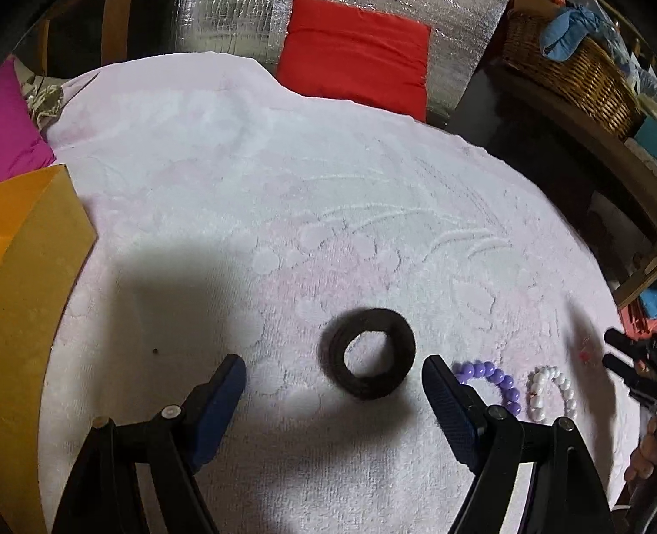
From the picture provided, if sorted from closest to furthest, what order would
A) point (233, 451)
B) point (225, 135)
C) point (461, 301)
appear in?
point (233, 451), point (461, 301), point (225, 135)

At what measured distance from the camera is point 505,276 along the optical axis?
0.19 meters

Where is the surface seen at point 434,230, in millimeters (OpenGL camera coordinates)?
(85, 30, -203)

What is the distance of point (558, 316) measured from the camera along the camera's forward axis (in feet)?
0.61

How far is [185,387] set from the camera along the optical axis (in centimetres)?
10.0

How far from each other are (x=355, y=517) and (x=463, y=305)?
0.14 meters

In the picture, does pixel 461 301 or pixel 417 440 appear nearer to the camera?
pixel 417 440

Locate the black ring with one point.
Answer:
[369,352]

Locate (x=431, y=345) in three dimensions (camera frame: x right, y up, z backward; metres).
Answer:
(0.058, -0.043, -0.136)

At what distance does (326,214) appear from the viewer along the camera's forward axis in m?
0.18

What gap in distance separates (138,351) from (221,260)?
0.07m

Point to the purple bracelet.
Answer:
(496, 379)

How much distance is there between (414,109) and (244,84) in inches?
17.70

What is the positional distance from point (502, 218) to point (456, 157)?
149 millimetres

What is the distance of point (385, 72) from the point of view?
1.729 ft

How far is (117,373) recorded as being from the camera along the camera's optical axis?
0.09 metres

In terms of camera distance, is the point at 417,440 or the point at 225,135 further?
the point at 225,135

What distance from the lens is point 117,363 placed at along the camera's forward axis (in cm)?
9.6

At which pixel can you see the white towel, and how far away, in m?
(332, 198), 0.199 m

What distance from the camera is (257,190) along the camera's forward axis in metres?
0.19
